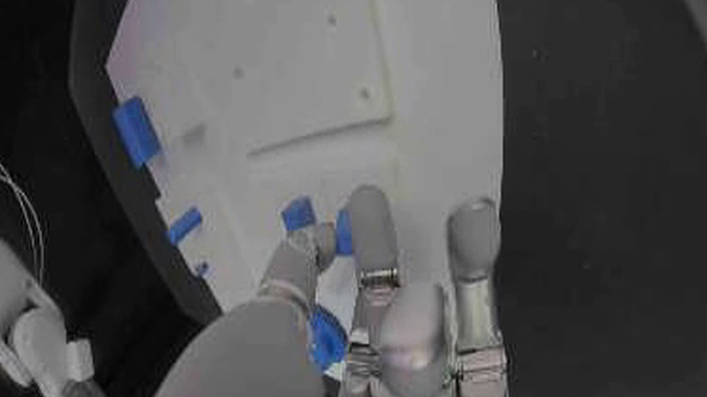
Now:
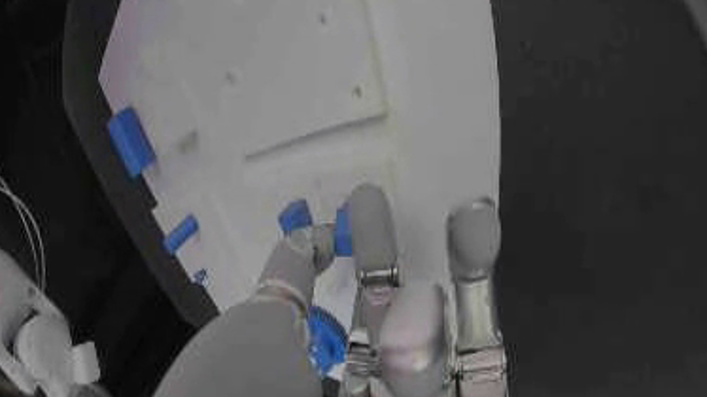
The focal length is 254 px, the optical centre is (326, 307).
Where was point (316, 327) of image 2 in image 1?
[316, 325]
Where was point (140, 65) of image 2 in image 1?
[149, 56]
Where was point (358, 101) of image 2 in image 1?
[364, 102]
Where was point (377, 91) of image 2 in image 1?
[383, 94]
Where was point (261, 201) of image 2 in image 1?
[265, 197]
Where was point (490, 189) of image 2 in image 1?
[491, 191]
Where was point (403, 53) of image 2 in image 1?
[410, 58]
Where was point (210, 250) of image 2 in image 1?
[213, 244]
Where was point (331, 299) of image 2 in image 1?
[332, 298]
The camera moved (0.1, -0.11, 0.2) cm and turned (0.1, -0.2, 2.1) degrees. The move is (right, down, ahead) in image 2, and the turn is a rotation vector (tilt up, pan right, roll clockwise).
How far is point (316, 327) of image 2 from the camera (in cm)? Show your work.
In image 1: (316, 325)
Lens distortion: small
With the camera's turn undone = (316, 325) rotated by (-0.1, 0.2, -2.1) degrees = (318, 326)
Parallax in x = 318 - 316 = 2 px, too small to triangulate
Estimated depth ≈ 22.9 cm
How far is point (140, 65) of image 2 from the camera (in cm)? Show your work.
In image 1: (149, 56)
Lens distortion: too large to triangulate
Estimated depth ≈ 14.6 cm
